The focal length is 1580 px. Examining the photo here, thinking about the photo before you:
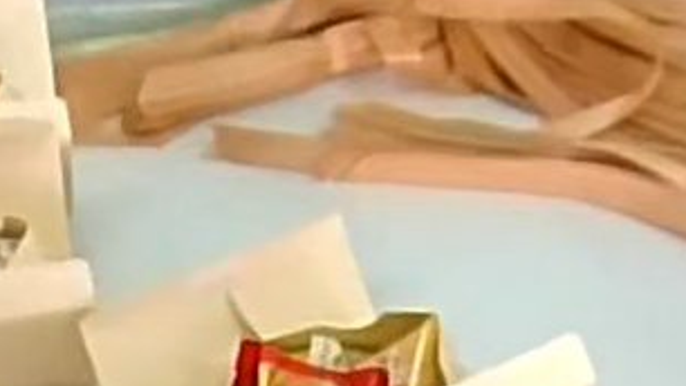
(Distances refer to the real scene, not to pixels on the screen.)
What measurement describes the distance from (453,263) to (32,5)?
0.263 m

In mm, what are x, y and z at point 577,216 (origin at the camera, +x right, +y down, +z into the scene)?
(110, 11, 749)

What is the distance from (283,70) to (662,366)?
0.284 m

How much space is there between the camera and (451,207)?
2.488 ft

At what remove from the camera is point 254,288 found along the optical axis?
24.84 inches

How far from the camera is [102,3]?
0.886 meters

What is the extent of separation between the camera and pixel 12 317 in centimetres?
58.9

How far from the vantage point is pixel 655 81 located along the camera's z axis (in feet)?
2.743

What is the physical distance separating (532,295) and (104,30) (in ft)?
1.043

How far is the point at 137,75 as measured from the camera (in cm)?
83.0

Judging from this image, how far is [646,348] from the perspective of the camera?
0.677m

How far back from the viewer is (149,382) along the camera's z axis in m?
0.604

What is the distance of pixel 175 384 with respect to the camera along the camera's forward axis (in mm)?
608

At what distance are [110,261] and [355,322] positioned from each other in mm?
153

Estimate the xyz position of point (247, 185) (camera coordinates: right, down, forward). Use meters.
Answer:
(-0.047, -0.004, 0.779)

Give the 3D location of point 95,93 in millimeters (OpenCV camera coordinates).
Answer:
(-131, -53, 826)

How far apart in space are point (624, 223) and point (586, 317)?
68 millimetres
